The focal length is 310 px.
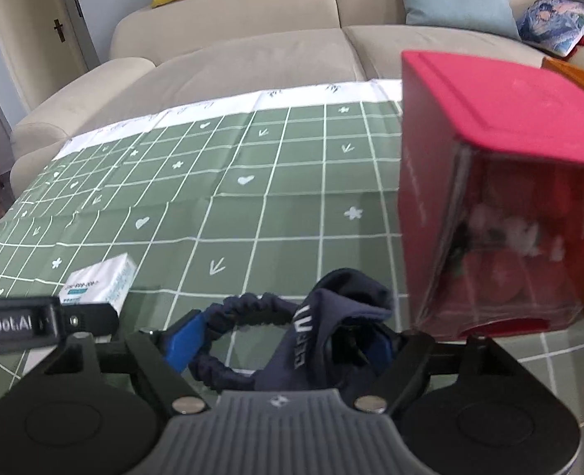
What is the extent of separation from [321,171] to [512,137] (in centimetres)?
20.3

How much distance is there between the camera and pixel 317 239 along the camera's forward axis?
0.695ft

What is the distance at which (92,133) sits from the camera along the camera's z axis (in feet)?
1.66

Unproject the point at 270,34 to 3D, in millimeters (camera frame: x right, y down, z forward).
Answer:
(-66, -668, 859)

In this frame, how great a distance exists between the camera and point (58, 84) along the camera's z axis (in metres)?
1.81

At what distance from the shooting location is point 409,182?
0.17m

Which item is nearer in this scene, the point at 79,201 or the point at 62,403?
the point at 62,403

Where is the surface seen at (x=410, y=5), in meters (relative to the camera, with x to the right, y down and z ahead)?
(0.381, -0.734, 0.724)

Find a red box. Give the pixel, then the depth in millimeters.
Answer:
(492, 191), 86 millimeters

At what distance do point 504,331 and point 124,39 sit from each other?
1.45 m

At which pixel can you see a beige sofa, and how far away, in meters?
(244, 59), 0.615 meters

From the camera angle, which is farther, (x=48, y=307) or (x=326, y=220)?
(x=326, y=220)

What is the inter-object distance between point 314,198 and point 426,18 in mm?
891

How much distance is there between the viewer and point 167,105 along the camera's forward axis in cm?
50.7

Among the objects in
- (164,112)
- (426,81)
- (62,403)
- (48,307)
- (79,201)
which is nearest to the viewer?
(62,403)

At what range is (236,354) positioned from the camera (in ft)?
0.53

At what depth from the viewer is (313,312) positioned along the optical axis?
11.2cm

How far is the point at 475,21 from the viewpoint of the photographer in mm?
676

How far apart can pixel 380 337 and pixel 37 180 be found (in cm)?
60.5
